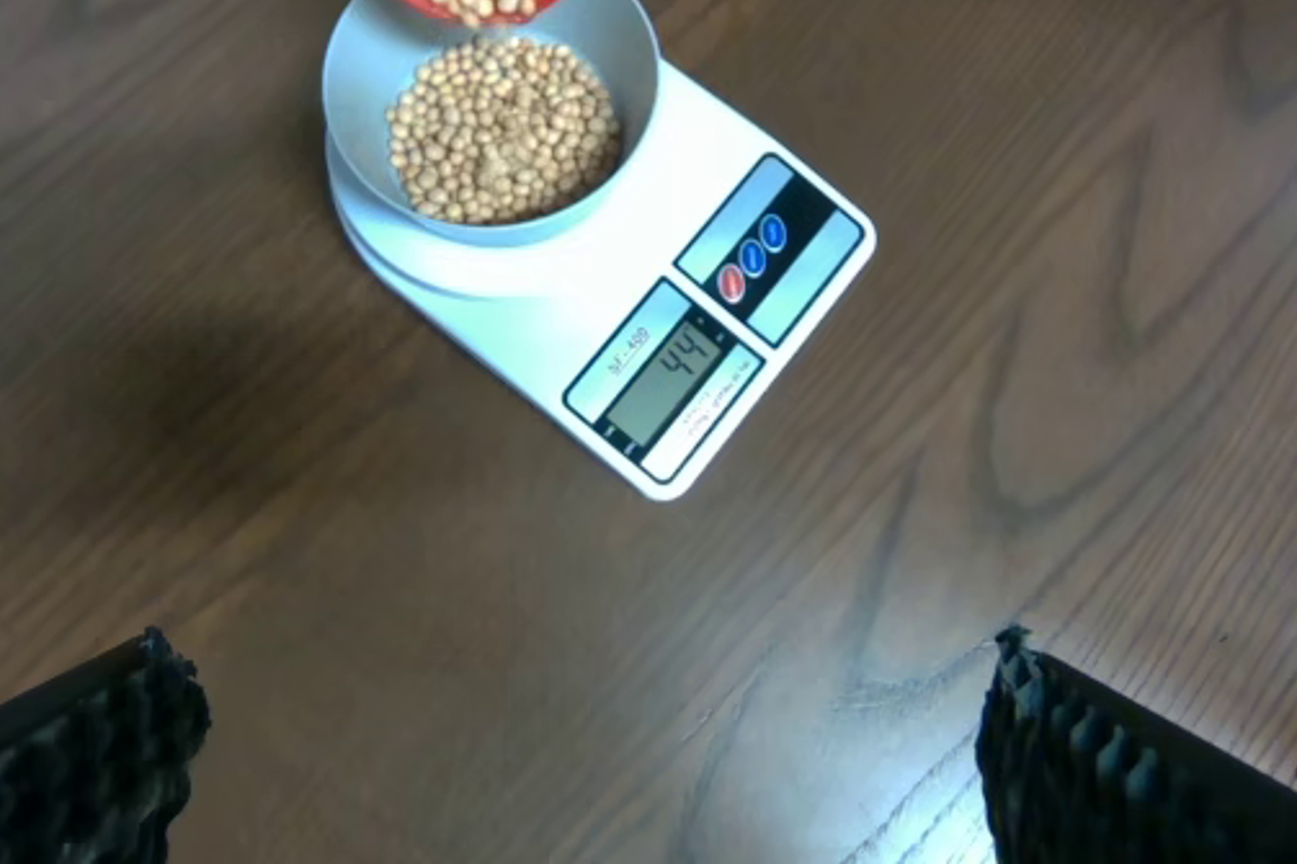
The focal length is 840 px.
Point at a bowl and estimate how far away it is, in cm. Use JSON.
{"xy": [388, 39], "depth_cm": 32.0}
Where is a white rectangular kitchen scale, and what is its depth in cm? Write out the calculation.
Location: (638, 318)
Opposite edges: (475, 354), (694, 83)
Size in the image = √((694 - 475)² + (354 - 83)²) = 348 px
Actual size ≈ 15.2 cm
Depth = focal length × actual size / size in the image = 840 × 15.2 / 348 = 36.7 cm
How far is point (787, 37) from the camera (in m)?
0.396
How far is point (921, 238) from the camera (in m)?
0.374
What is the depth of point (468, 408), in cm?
35.5
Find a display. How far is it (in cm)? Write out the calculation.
Location: (684, 359)
Opposite edges: (624, 433), (704, 335)
Size in the image = √((704 - 624)² + (433 - 335)²) = 127 px
Actual size ≈ 5.2 cm
Depth = focal length × actual size / size in the image = 840 × 5.2 / 127 = 34.4 cm
